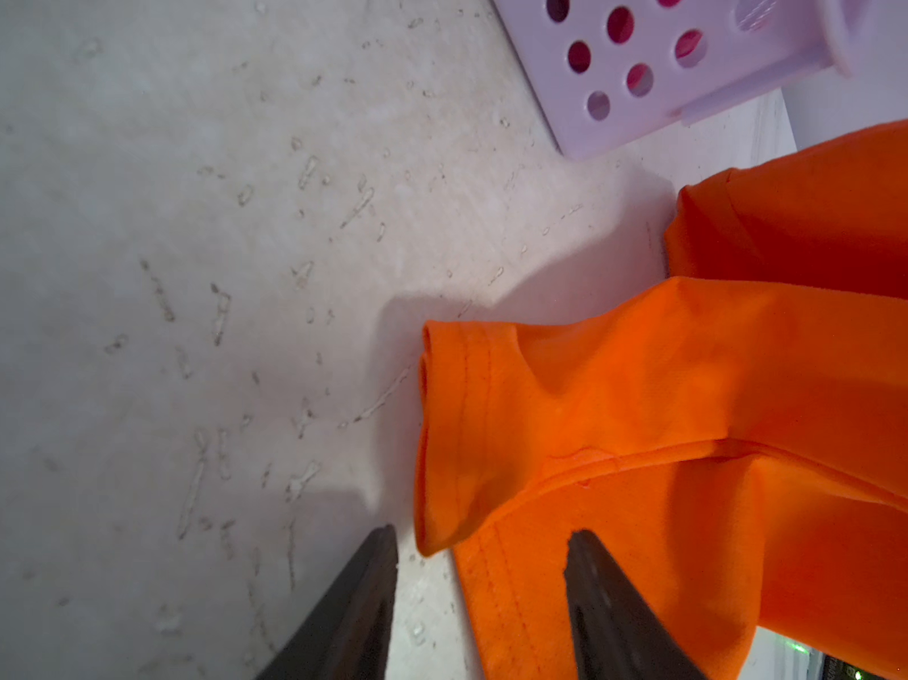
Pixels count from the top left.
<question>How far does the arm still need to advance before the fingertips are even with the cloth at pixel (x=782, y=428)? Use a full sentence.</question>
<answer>The approach-axis offset between the TCP and the cloth at pixel (x=782, y=428) is 4.1 centimetres.</answer>
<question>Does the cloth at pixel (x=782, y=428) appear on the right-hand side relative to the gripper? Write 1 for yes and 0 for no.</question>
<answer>1</answer>
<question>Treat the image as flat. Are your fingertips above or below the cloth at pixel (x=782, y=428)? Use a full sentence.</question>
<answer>The fingertips appear below the cloth at pixel (x=782, y=428) in the image.</answer>
